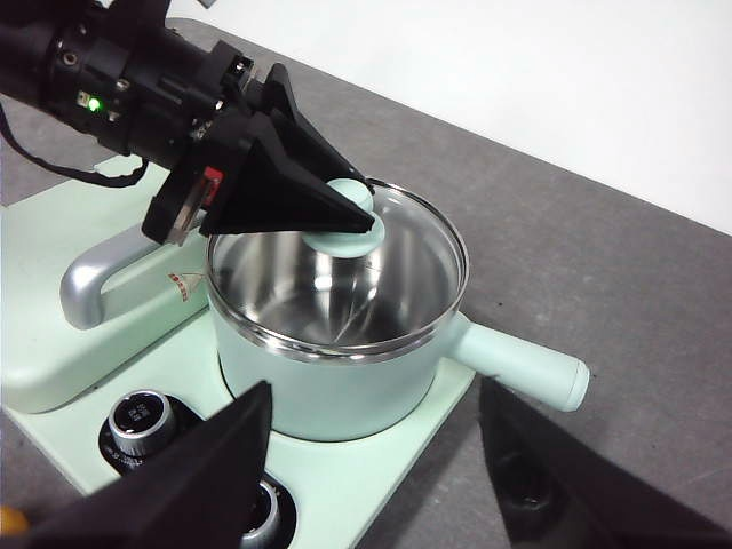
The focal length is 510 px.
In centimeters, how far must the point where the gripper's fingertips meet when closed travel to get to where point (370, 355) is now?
14.1

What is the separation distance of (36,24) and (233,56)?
81 mm

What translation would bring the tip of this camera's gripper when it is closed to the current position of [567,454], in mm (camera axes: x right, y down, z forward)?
(31, 0, -38)

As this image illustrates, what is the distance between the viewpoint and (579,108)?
64.9 cm

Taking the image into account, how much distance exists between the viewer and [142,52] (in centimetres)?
22.7

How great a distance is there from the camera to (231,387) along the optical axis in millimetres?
329

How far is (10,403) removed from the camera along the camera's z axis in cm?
30.5

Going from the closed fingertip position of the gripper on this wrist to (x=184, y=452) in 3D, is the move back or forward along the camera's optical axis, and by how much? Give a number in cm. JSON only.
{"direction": "back", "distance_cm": 3.6}

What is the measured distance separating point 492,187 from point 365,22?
33.3 cm

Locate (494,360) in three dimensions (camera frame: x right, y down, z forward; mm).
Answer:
(70, 52, 304)

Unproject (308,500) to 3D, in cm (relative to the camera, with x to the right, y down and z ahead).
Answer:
(-3.8, 12.8, 29.0)

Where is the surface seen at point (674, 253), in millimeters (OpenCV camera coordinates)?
(337, -22, 584)

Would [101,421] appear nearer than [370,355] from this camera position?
No

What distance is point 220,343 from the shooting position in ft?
1.017

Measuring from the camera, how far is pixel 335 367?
265mm

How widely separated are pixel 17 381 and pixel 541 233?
0.503 m

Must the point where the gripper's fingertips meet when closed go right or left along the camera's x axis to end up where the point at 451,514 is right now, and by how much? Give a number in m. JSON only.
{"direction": "right", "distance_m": 0.050}

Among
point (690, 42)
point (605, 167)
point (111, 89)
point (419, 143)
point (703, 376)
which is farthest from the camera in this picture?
point (419, 143)

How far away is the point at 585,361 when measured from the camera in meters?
0.457

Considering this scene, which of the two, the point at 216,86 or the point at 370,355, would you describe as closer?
the point at 216,86

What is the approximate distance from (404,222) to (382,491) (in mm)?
166

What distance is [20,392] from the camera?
29.8 cm

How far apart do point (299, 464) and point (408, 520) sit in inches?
3.64

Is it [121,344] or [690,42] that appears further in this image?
[690,42]

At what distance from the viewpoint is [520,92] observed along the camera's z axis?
683 millimetres

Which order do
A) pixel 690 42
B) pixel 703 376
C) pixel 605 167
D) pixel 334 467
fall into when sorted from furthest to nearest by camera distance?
pixel 605 167 → pixel 690 42 → pixel 703 376 → pixel 334 467

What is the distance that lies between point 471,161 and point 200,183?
0.516 meters
